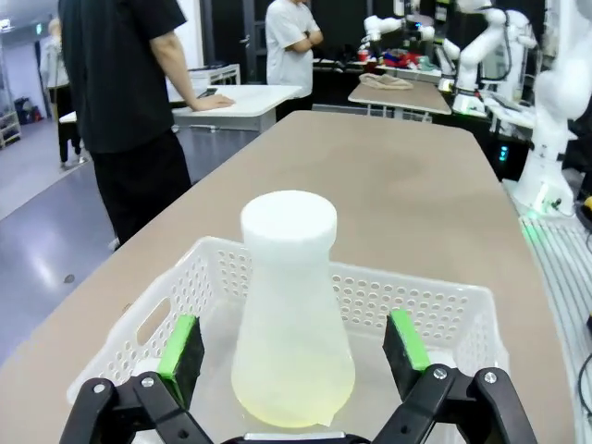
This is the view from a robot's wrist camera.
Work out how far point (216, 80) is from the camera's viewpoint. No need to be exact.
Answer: 384 centimeters
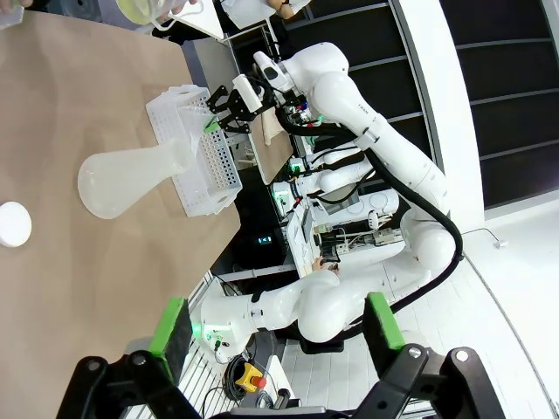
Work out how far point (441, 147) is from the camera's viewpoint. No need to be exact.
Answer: 417 centimeters
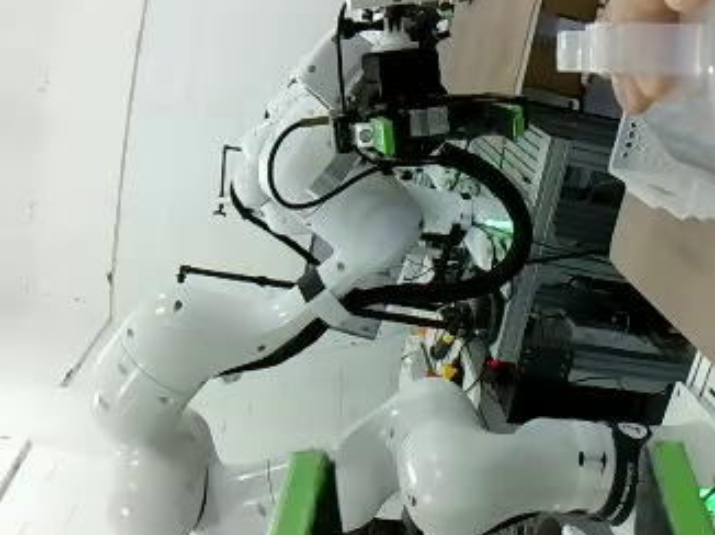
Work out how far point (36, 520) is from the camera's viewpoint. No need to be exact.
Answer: 335 centimeters
